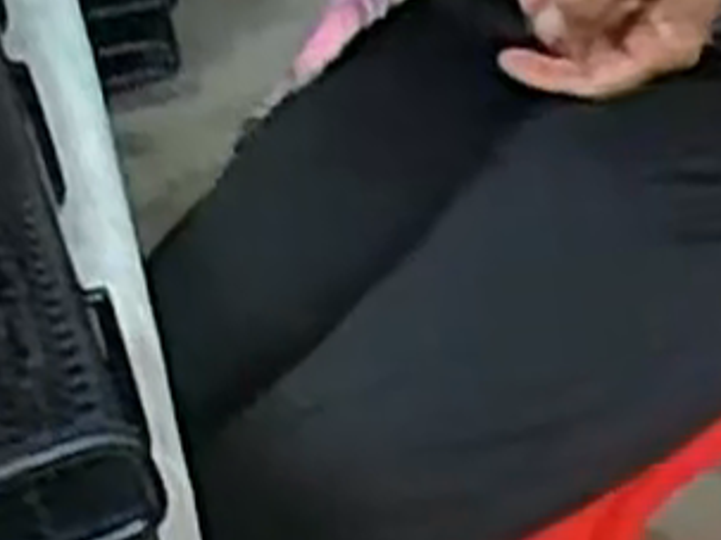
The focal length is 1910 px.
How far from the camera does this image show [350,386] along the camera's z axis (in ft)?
2.890

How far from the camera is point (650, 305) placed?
35.75 inches

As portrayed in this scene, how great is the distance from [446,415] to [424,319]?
0.148ft

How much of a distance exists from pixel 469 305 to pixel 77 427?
0.328 metres

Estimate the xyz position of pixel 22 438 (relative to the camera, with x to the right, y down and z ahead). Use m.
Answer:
(-0.107, 0.053, 0.597)

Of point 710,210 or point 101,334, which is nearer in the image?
point 101,334

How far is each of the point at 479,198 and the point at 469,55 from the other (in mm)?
108

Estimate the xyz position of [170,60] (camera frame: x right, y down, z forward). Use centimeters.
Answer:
(-24.4, -26.8, 242.8)

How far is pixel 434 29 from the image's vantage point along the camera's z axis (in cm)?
101.5

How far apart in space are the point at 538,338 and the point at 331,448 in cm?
11.0

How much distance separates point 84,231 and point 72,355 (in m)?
0.270

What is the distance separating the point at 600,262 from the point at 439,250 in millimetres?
77

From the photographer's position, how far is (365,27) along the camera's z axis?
3.443ft

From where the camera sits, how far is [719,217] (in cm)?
91.3

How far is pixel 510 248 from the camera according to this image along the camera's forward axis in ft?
2.943

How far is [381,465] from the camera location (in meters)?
0.885

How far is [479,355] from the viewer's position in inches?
35.12

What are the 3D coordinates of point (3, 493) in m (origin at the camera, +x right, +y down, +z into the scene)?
(-0.113, 0.071, 0.598)

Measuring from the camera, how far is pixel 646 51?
854mm
